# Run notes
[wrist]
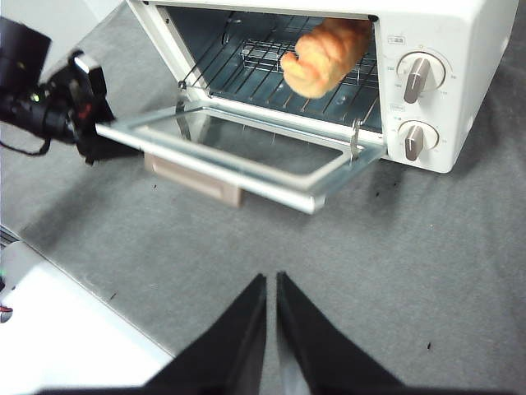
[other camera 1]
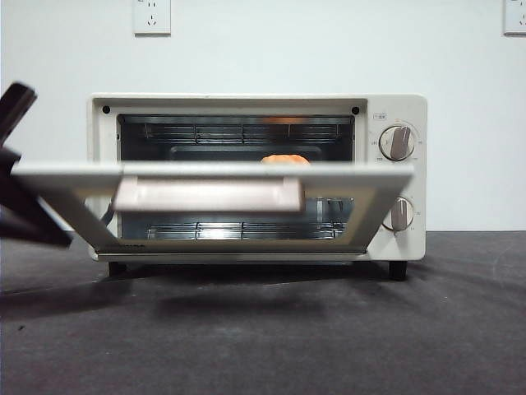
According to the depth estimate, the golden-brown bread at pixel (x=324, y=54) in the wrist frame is 370 millimeters from the camera.
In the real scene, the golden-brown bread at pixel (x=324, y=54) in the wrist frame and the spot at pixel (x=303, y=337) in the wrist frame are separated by 340 millimeters, point to point.
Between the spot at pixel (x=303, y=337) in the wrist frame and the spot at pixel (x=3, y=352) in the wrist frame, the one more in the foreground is the spot at pixel (x=303, y=337) in the wrist frame.
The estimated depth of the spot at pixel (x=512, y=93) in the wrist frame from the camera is 436 millimeters.
